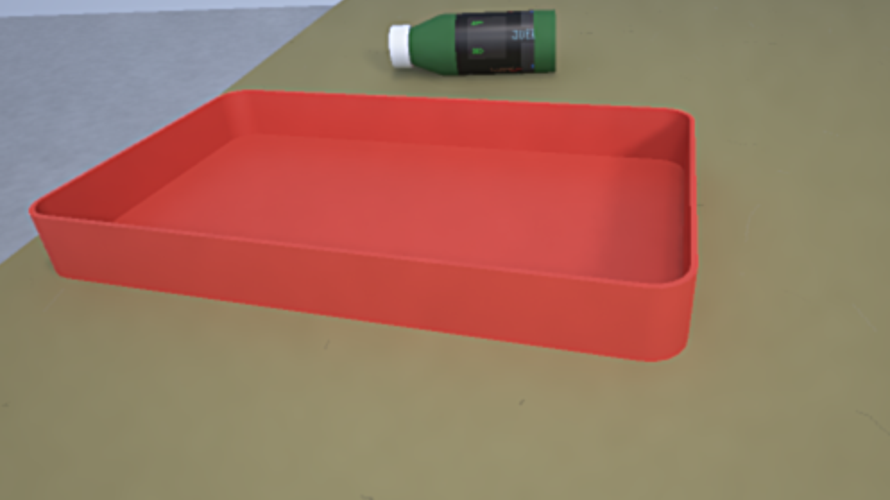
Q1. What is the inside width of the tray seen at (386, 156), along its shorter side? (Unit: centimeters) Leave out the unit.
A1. 14.8

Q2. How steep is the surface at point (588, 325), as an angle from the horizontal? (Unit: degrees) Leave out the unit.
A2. 90

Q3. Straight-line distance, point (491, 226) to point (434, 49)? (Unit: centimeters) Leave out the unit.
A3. 21.0

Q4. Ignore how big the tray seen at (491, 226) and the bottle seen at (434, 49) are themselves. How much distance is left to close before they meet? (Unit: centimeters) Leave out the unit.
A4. 10.5

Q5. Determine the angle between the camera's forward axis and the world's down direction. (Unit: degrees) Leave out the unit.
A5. 57

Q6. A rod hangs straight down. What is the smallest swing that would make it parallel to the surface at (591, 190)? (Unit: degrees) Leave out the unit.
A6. 90

